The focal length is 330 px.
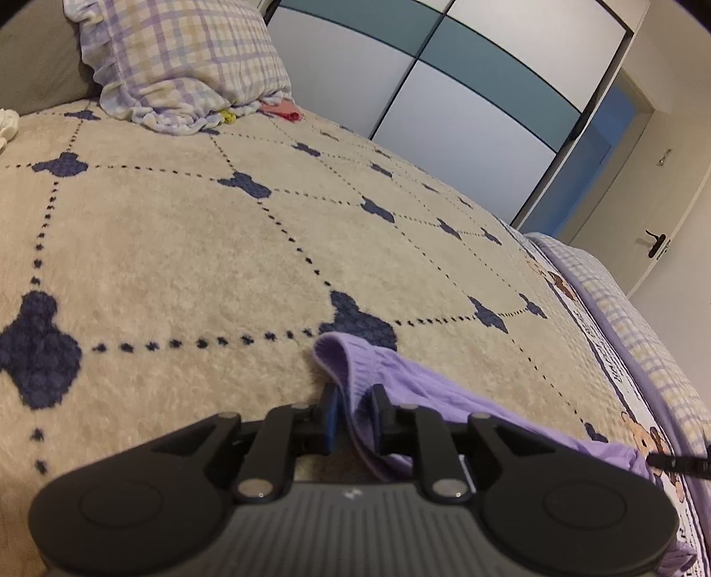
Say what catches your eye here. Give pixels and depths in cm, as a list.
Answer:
- cream blanket [222,266]: 21.4 cm
- lilac garment [426,391]: 19.5 cm
- wardrobe [445,88]: 129.1 cm
- checked pillow [177,57]: 36.9 cm

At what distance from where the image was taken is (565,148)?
136.7 centimetres

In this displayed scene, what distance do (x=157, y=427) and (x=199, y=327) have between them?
0.066m

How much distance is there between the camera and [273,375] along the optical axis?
0.169 meters

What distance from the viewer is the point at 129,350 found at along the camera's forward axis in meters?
0.135

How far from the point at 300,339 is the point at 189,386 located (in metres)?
0.076

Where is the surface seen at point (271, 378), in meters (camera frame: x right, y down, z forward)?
(-0.042, 0.034, 0.167)

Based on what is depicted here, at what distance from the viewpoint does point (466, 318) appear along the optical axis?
13.23 inches

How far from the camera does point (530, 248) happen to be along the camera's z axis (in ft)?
3.393

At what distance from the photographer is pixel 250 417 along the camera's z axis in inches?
5.66

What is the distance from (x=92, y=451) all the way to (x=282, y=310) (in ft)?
0.469

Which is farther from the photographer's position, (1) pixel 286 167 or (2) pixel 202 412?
(1) pixel 286 167

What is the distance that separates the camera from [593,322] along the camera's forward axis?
75.7 centimetres

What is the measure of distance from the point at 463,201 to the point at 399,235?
703 millimetres

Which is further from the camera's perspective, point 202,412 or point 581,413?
point 581,413

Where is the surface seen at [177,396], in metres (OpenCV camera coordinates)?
(-0.080, 0.038, 0.133)

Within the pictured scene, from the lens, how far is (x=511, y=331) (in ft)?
1.236

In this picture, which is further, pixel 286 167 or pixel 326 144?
pixel 326 144
